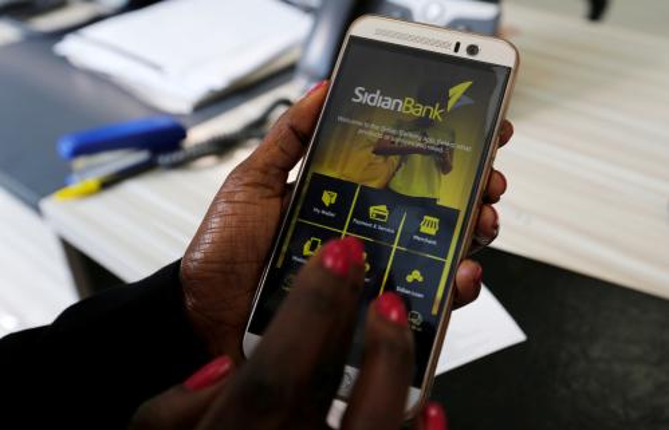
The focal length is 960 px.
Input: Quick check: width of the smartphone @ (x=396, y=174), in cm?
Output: 6.5
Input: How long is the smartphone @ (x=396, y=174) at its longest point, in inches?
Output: 5.6
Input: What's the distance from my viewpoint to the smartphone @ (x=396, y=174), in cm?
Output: 35.4
